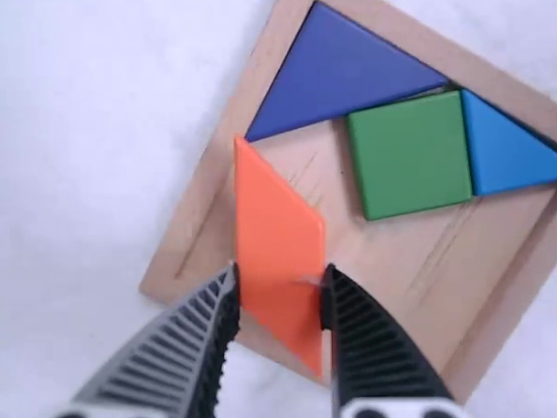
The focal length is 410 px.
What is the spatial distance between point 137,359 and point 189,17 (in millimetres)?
111

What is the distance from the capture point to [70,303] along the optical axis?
0.156m

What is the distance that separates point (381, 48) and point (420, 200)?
51mm

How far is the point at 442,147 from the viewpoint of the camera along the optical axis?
0.138 m

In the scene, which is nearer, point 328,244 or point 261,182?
point 261,182

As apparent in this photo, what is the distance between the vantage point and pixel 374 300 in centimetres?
10.6

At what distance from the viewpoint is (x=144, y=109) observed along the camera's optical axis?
145 millimetres

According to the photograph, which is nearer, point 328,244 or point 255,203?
point 255,203

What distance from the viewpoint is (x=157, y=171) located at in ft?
0.487

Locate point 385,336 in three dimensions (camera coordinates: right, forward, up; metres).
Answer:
(0.024, 0.095, -0.029)

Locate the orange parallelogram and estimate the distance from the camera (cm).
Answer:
(278,243), 11.8 cm

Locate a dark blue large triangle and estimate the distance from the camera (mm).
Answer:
(337,71), 134 mm

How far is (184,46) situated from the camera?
142 mm

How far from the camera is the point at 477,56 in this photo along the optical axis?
136 mm

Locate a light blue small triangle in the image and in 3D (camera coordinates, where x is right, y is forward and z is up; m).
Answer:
(506, 154), at (0.075, 0.138, 0.018)

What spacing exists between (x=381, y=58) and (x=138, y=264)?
0.112 m

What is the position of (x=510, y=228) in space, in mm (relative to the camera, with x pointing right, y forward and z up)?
(81, 147, -7)

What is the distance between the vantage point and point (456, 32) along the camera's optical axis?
0.140 m

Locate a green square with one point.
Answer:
(411, 154)

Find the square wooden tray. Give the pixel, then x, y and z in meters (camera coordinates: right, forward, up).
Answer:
(189, 217), at (-0.031, 0.145, -0.003)

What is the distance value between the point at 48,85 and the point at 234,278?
3.84 inches
